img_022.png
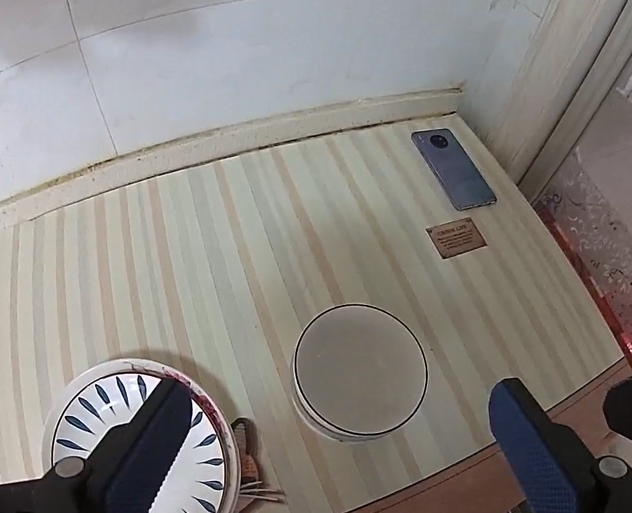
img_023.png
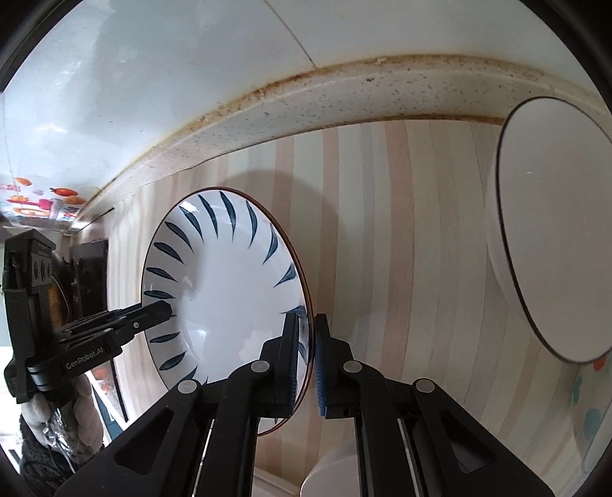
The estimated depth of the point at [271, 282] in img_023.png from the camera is 152 mm.
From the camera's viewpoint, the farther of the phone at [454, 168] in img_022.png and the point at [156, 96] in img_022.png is the phone at [454, 168] in img_022.png.
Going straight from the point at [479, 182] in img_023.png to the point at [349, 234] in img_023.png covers 87 mm.
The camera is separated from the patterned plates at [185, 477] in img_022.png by 329 mm.
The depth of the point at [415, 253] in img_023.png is 121 mm.
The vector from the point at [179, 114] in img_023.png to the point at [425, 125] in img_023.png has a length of 174 mm.
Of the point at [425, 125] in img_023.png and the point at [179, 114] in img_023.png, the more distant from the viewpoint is the point at [179, 114] in img_023.png.
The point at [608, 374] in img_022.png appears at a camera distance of 422 mm.
